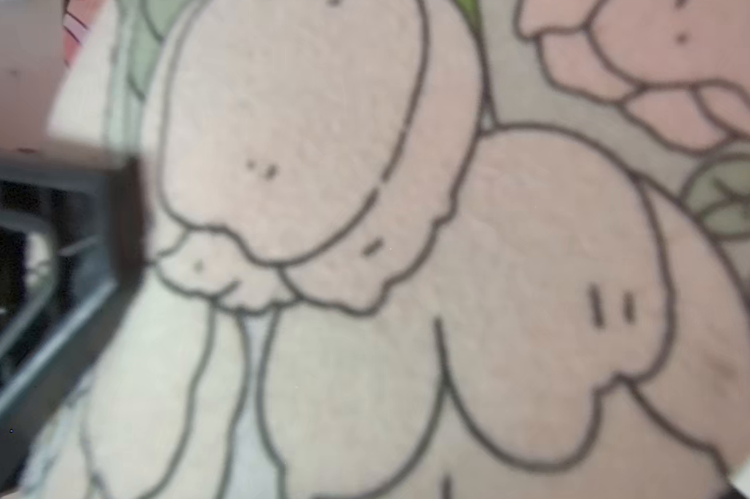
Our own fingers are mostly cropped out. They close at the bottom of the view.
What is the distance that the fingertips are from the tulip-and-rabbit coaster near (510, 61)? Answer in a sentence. It's 77 mm.
